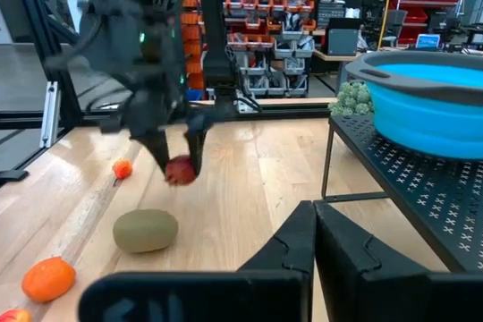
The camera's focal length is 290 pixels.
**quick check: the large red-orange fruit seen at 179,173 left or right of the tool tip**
left

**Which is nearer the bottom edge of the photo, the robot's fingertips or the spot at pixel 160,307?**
the spot at pixel 160,307

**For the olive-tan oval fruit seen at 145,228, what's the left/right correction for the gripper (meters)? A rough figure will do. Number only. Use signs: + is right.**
-0.17

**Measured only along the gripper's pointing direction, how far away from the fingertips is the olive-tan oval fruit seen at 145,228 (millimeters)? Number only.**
185

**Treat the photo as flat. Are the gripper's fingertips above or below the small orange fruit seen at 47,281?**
above

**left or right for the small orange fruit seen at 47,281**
left

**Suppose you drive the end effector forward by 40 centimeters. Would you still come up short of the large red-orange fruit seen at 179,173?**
no

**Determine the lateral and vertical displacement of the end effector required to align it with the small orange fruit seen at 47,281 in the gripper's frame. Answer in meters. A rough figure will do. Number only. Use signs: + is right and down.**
(-0.24, 0.15)

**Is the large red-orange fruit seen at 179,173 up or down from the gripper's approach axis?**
down

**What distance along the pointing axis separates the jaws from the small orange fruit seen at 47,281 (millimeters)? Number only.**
125

